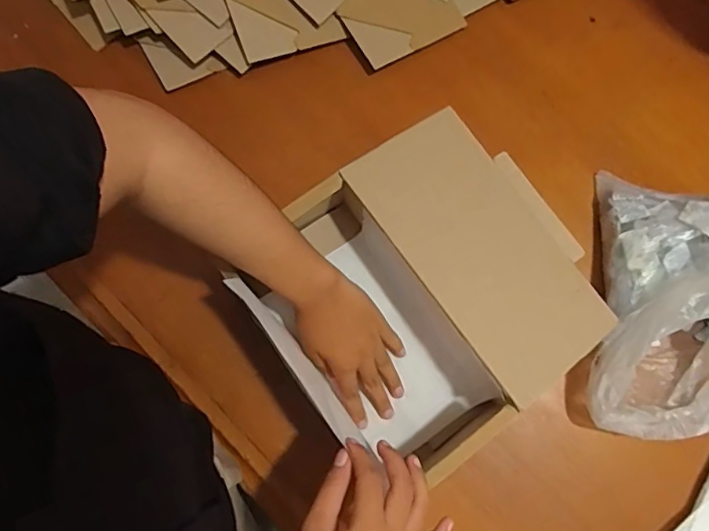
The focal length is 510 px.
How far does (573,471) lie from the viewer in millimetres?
506

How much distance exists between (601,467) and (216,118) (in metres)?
0.561

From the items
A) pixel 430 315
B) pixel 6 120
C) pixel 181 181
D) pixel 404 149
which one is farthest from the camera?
pixel 430 315

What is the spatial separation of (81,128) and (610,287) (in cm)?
49.1

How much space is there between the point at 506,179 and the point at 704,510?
38.2 centimetres

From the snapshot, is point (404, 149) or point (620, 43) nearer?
point (404, 149)

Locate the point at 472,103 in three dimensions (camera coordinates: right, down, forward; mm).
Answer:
(137, -187, 582)

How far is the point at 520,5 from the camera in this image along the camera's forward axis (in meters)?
0.606

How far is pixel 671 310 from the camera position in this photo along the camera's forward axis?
452 mm

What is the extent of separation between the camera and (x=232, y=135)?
60.4cm

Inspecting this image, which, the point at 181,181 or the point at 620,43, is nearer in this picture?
the point at 181,181

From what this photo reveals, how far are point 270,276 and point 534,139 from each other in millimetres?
350

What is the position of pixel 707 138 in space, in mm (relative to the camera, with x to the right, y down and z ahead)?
(415, -150, 577)

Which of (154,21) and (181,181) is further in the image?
(154,21)

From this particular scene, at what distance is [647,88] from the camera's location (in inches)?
23.05

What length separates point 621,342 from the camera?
1.566ft

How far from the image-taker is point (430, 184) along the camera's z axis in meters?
0.488

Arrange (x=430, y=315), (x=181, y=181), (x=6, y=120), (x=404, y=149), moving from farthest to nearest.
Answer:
(x=430, y=315)
(x=404, y=149)
(x=181, y=181)
(x=6, y=120)

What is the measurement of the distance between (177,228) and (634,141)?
1.677ft

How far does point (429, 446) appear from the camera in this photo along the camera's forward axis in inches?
20.01

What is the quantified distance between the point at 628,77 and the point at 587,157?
0.380 feet

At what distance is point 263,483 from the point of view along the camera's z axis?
0.522 meters

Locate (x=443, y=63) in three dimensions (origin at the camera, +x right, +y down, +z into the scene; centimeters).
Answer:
(10.5, -23.7, 59.1)
